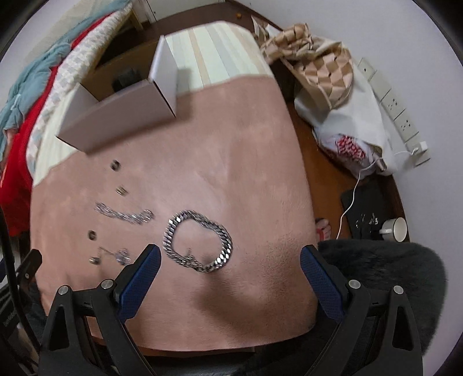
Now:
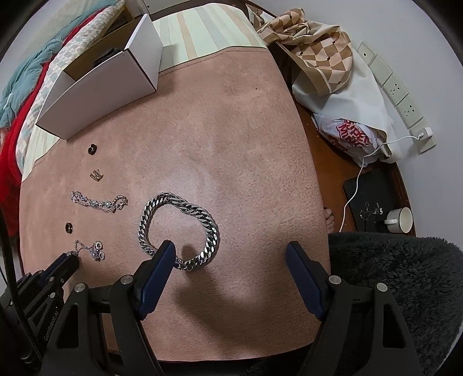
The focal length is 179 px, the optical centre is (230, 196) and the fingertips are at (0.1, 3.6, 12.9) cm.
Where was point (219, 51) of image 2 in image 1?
[230, 78]
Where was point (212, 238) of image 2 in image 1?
[226, 247]
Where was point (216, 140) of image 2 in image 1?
[230, 167]
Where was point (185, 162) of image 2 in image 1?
[204, 185]
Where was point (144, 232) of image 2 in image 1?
[170, 242]
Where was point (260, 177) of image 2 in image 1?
[265, 199]
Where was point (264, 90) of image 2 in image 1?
[270, 123]
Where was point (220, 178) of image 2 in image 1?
[233, 199]
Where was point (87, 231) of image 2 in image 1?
[112, 239]
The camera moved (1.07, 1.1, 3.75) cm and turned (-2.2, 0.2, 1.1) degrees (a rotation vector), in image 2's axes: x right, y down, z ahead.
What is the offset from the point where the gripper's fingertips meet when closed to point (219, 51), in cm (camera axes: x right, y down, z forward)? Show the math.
In image 1: (230, 78)
Lens distortion: too large to triangulate
Depth ≈ 17.1 cm
Right of the camera ≈ -1.3 cm
Down from the camera ≈ -18.4 cm
From the fingertips = (right, down, depth) − fingertips = (-1.3, -18.4, 17.1) − (0.1, 3.6, 12.9) = (-1.4, -22.0, 4.2) cm
Is that point where the fingertips would close? no
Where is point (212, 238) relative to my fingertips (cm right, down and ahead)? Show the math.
In image 1: (226, 247)
Lens distortion: too large to triangulate
Depth ≈ 13.2 cm
Right of the camera = (x − centre x) × depth / focal length = (212 − 230) × 13.2 / 179 = -1.3 cm
Down from the camera = (y − centre y) × depth / focal length = (238 − 196) × 13.2 / 179 = 3.1 cm
From the fingertips = (right, down, depth) − fingertips = (-1.3, 3.1, 13.2) − (0.1, 3.6, 12.9) = (-1.4, -0.5, 0.3) cm
Is that point where the fingertips would close? yes
